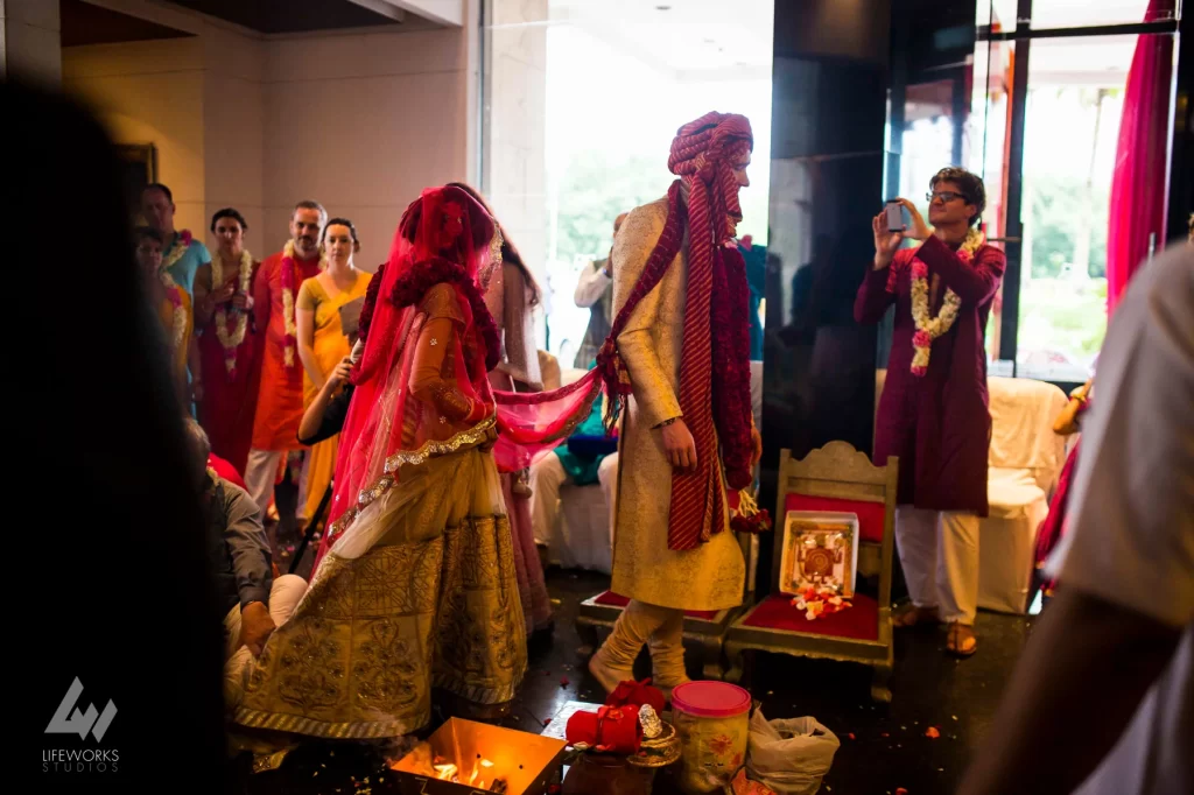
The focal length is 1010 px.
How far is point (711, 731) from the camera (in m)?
2.701
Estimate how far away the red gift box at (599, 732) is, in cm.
265.4
